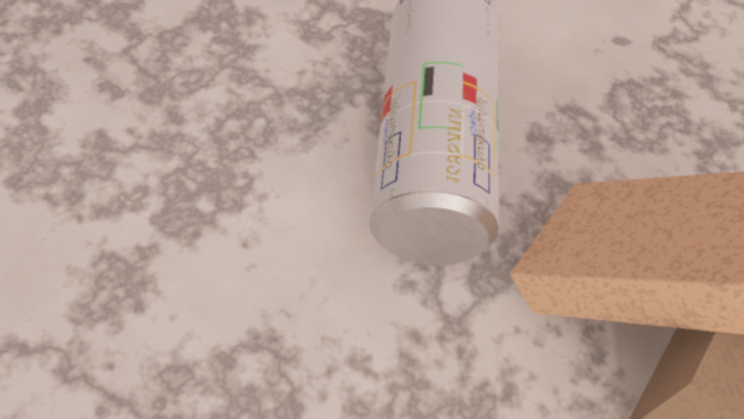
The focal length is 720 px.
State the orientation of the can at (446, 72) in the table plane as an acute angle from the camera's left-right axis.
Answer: 85 deg
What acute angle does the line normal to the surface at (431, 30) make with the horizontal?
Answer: 70 deg
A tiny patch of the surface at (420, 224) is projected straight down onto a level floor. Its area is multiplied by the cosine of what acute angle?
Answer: 90 deg
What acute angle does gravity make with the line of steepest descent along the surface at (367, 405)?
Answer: 90 deg
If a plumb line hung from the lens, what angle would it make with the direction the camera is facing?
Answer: 34 deg
